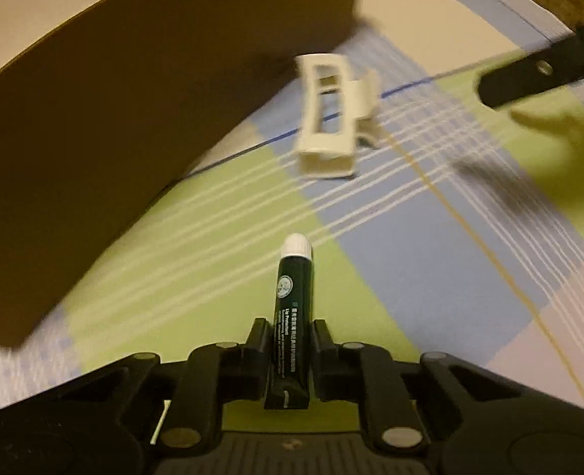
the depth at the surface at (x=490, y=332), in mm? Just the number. 171
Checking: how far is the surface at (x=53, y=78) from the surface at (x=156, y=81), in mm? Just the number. 54
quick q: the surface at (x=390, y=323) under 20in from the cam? Yes
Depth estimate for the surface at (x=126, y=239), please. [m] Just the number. 0.195
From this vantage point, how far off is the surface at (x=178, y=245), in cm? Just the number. 19.4
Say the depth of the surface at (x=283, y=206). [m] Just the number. 0.206
